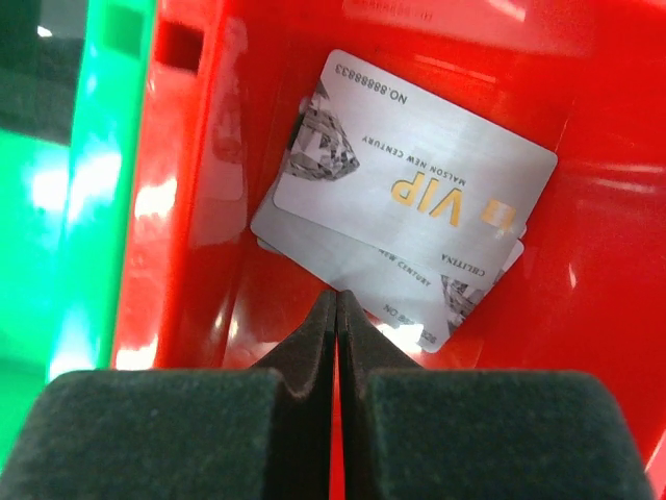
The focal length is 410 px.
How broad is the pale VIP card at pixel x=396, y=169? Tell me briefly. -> Roughly 52 millimetres.
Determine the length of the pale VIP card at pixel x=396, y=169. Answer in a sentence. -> It's about 83 millimetres long.
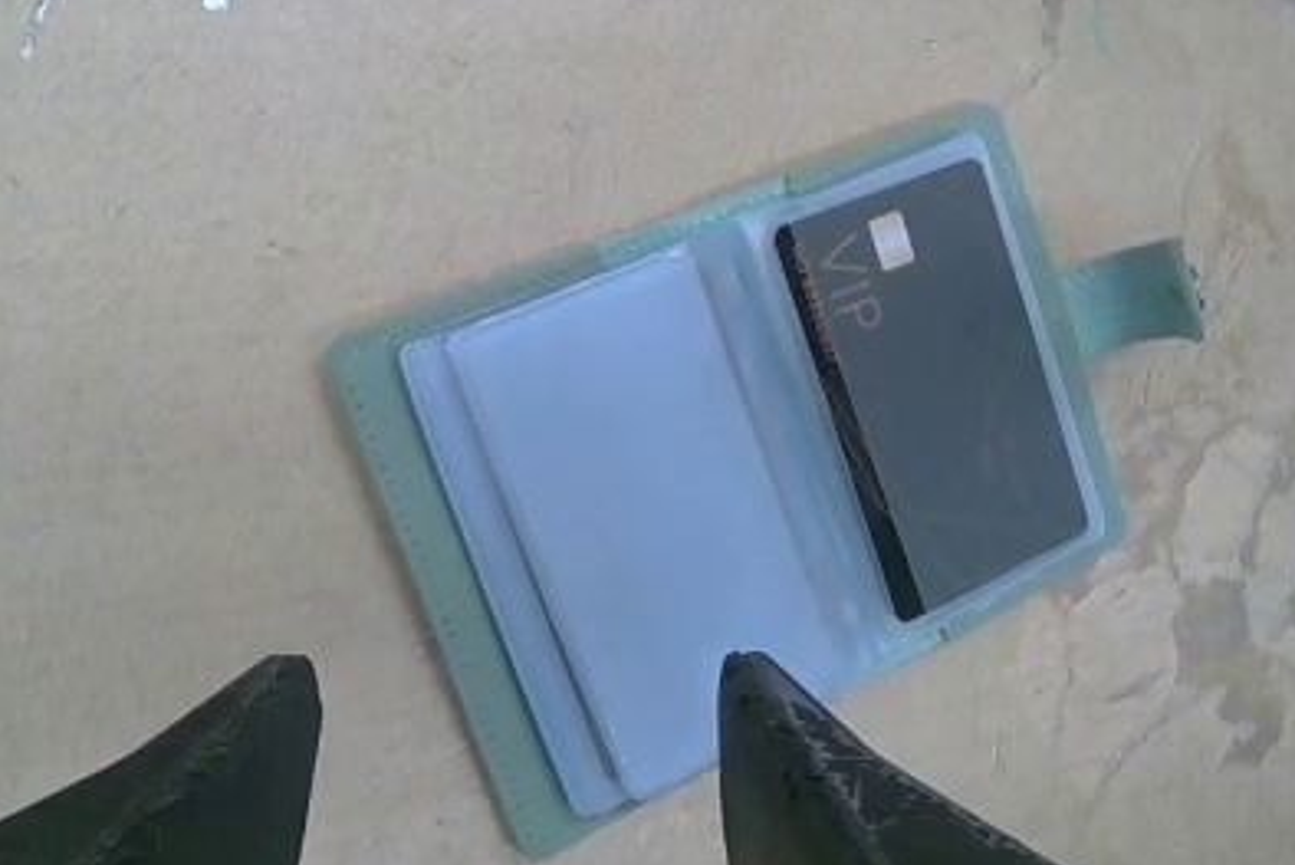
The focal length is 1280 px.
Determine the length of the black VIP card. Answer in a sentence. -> It's about 85 millimetres long.
